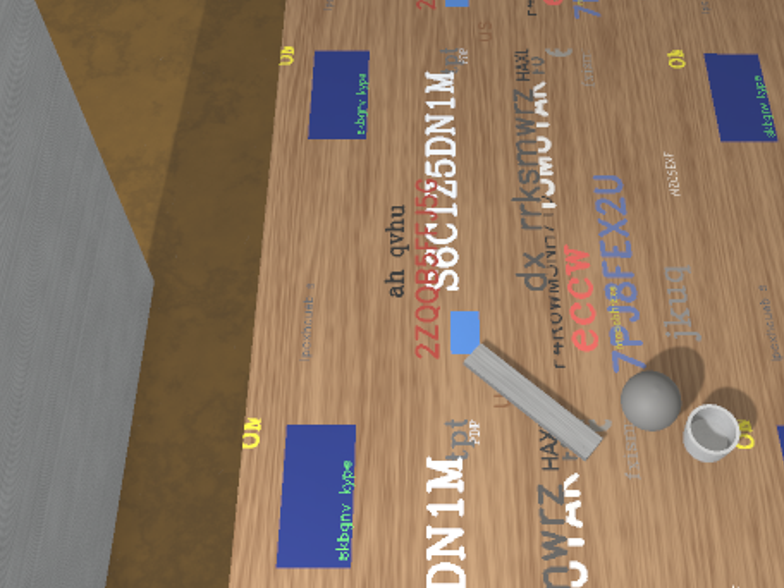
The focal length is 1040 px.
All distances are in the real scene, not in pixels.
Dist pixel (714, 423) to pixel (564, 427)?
0.11 m

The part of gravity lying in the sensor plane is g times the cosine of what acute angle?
62 deg

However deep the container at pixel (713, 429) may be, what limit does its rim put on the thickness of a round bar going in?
0.03 m

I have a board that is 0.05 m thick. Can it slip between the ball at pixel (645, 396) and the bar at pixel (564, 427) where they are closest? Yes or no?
No

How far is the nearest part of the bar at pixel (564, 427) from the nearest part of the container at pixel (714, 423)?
0.06 m

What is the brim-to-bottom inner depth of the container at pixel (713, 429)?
0.02 m

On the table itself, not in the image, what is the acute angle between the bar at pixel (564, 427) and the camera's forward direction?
47 deg

